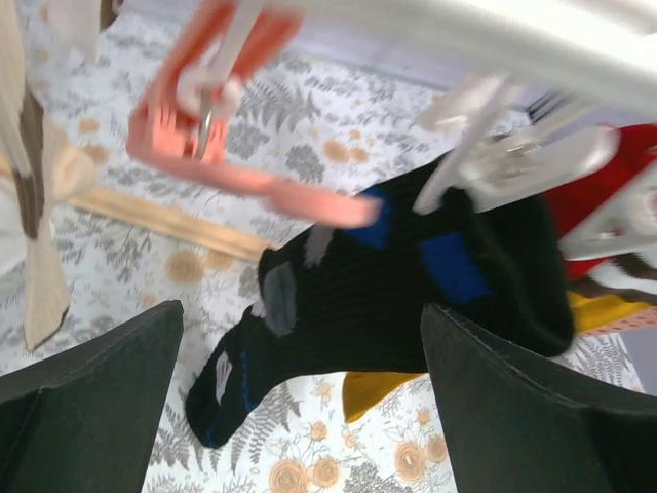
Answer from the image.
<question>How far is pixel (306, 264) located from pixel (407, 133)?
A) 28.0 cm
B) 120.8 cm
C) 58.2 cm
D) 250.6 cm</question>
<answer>C</answer>
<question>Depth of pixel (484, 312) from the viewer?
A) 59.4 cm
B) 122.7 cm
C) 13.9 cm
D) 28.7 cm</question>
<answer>C</answer>
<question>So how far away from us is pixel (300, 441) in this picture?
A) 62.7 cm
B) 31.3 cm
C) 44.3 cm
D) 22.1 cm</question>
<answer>C</answer>
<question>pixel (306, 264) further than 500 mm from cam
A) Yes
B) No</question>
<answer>B</answer>
